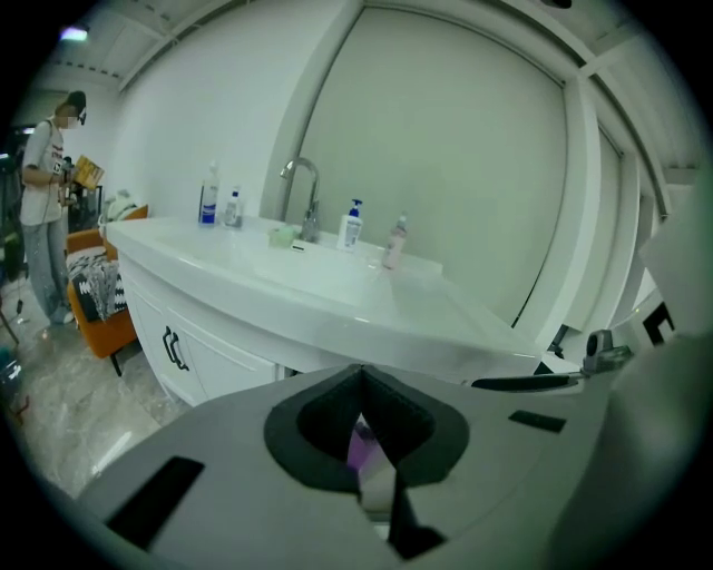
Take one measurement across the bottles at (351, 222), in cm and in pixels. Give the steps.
Actual size ~ 15.4 cm
Endpoints: (347, 247), (355, 200)
Apparent size = sqrt((355 - 347)**2 + (247 - 200)**2) = 48 px
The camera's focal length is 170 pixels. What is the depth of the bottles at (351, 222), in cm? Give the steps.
Distance from the camera = focal length * actual size / apparent size = 170 * 15.4 / 48 = 54.5 cm
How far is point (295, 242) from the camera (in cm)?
52.1
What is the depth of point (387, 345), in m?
0.16
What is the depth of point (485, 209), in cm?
67.7
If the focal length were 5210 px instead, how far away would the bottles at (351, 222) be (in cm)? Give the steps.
Distance from the camera = focal length * actual size / apparent size = 5210 * 15.4 / 48 = 1671.5 cm
